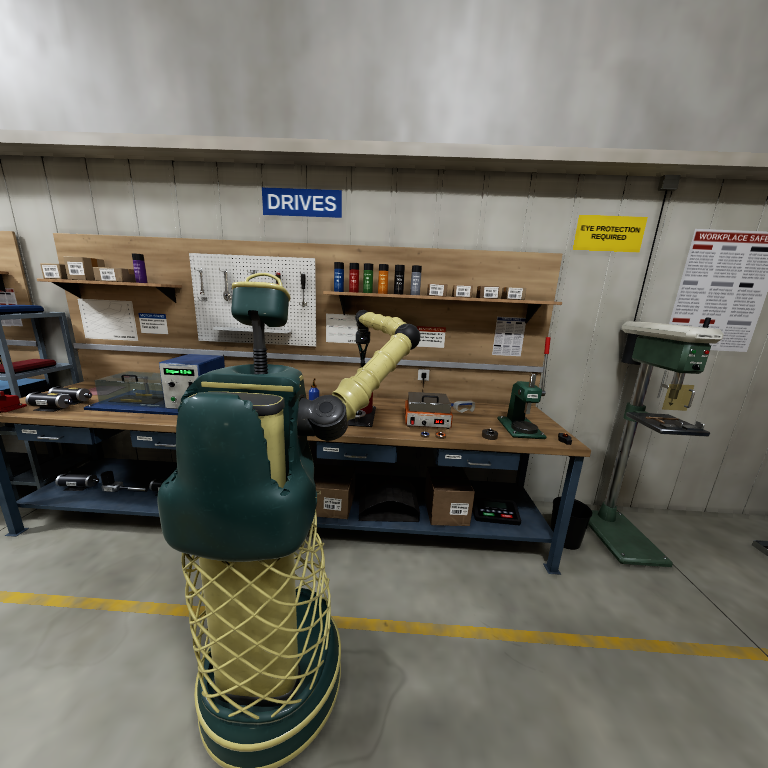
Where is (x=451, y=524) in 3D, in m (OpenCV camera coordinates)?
(0.439, 0.914, 2.072)

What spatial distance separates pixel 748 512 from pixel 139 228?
5.28 metres

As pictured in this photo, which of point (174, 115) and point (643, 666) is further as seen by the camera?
point (174, 115)

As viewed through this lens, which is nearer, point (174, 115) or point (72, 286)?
point (174, 115)

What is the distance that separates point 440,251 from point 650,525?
103.84 inches

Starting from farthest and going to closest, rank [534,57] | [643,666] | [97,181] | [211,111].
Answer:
[97,181], [211,111], [534,57], [643,666]

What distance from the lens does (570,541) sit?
7.124 feet

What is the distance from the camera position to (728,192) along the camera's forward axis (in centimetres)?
206.9

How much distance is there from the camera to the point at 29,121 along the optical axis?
7.010 feet

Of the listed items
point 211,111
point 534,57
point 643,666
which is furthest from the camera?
point 211,111

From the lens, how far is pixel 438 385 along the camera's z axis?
96.49 inches

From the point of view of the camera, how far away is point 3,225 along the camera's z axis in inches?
91.10

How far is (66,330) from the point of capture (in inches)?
96.89

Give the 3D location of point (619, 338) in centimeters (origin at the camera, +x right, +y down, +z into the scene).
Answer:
(172.9, -33.4, 233.7)

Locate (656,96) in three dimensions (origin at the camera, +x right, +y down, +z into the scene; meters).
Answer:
(1.675, -1.767, 1.957)

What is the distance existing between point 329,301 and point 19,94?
7.884ft

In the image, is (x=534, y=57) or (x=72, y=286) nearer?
(x=534, y=57)

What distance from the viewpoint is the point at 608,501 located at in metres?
2.42

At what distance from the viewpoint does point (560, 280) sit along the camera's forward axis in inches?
88.49

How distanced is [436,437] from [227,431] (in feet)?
4.10

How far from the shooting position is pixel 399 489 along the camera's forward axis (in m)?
2.19

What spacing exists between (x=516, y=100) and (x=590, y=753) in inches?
128.39

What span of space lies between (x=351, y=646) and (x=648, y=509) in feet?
8.67
